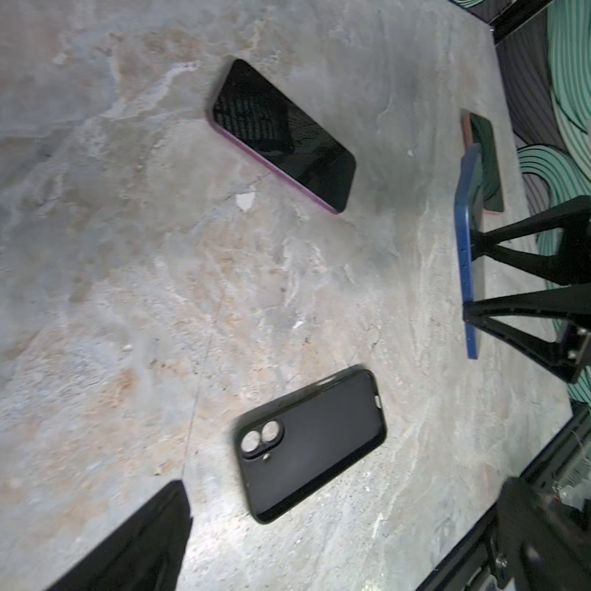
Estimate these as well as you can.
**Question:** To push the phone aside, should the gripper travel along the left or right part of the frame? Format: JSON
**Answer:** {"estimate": "right"}

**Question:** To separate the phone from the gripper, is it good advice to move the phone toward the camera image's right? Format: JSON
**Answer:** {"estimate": "yes"}

